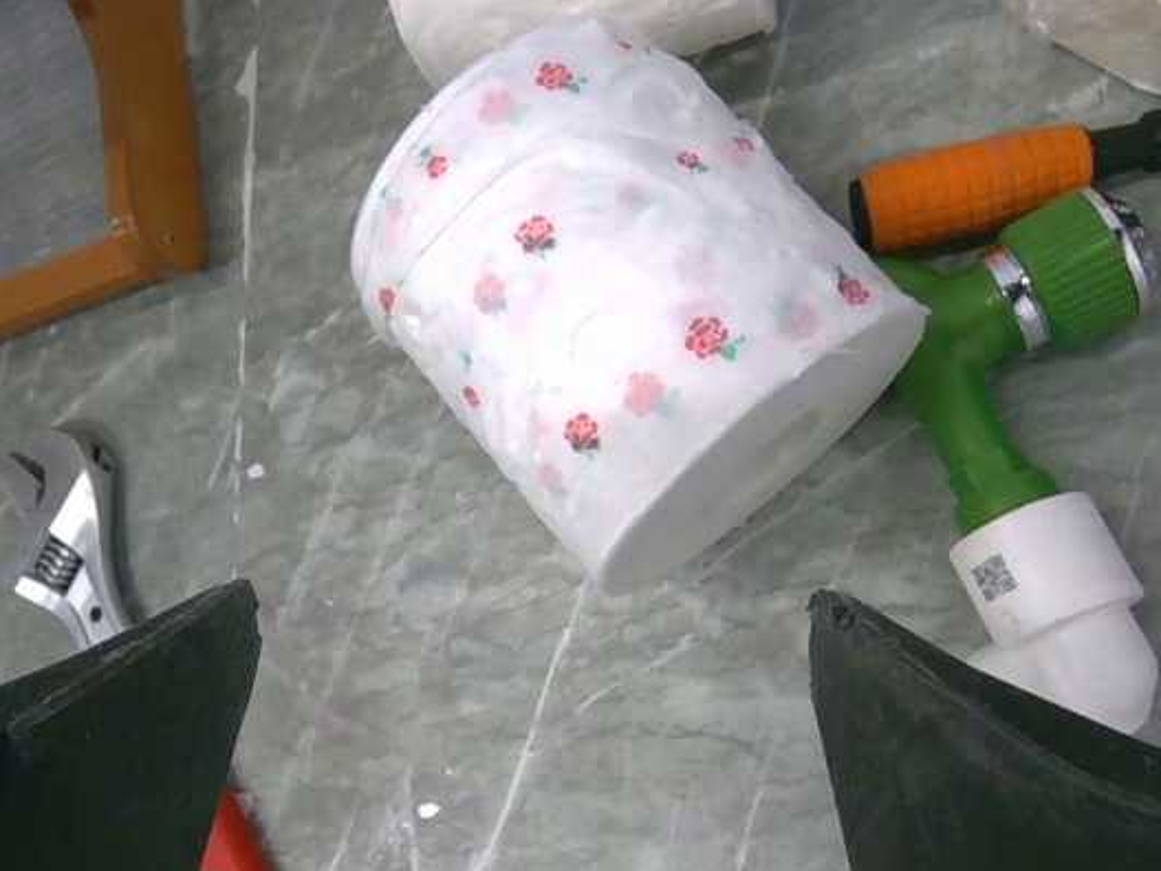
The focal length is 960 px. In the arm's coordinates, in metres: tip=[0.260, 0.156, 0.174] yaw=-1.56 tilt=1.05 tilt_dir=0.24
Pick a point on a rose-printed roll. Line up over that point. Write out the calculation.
Rose-printed roll: at (624, 294)
Going straight down, the gripper lands at: (737, 616)
Gap right in the picture: about -0.002 m
Gap up in the picture: about 0.071 m
Picture right, in the arm's axes = (cos(yaw), sin(yaw)) = (cos(-1.56), sin(-1.56)) = (0.011, -1.000)
Picture up, in the arm's axes = (-sin(yaw), cos(yaw)) = (1.000, 0.011)
Move = gap right * picture right + gap up * picture up = -0.002 * (0.011, -1.000) + 0.071 * (1.000, 0.011) = (0.071, 0.003) m
Goal = tip + move = (0.260, 0.156) + (0.071, 0.003) = (0.331, 0.159) m
Distance to move = sqrt(0.071^2 + 0.003^2) = 0.071 m
Lined up before the move (within 0.02 m)? 0.071 >= 0.02, so no
